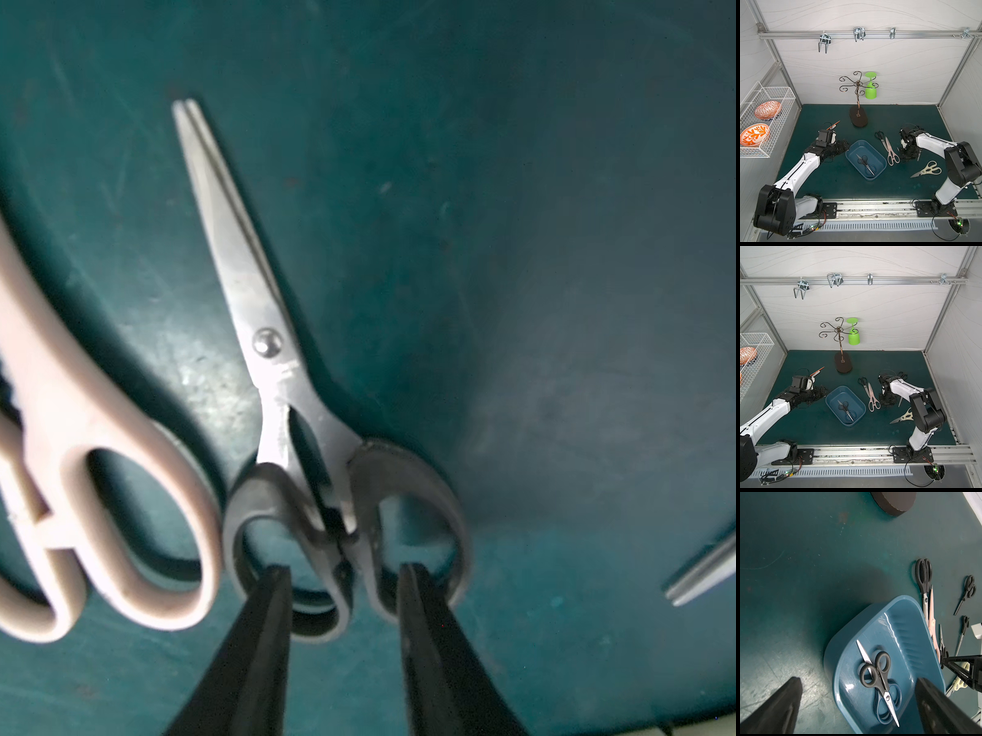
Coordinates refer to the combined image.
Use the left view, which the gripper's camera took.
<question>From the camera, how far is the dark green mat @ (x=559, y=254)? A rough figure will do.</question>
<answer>Roughly 8 centimeters from the viewpoint.</answer>
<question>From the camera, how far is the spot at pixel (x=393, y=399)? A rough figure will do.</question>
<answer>Roughly 9 centimeters from the viewpoint.</answer>
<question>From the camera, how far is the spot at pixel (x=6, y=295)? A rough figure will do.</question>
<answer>Roughly 7 centimeters from the viewpoint.</answer>
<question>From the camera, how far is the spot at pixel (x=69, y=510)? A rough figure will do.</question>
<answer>Roughly 9 centimeters from the viewpoint.</answer>
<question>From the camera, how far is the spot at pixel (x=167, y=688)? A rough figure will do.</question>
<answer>Roughly 13 centimeters from the viewpoint.</answer>
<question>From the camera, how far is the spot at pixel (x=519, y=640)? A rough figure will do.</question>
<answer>Roughly 12 centimeters from the viewpoint.</answer>
